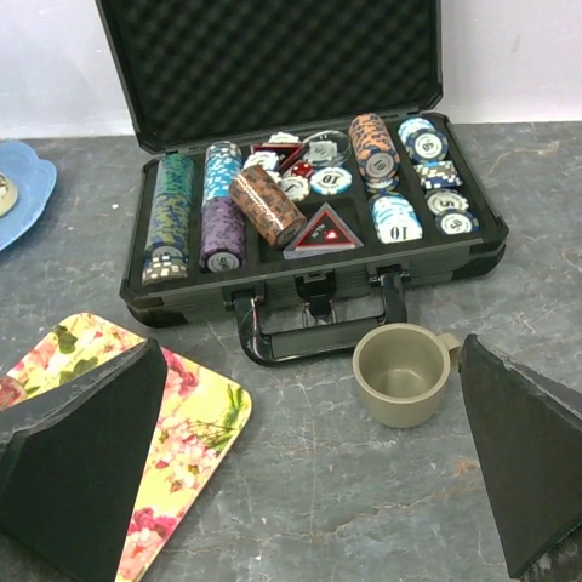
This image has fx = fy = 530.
Input: Say someone nudges the small beige cup near (406, 358) straight away from the middle of the picture. Would it slide right or left?
Output: Right.
Input: For the longest reach from an image edge to the small beige cup near (406, 358), should the arm enter from the right or left edge?
Output: Left.
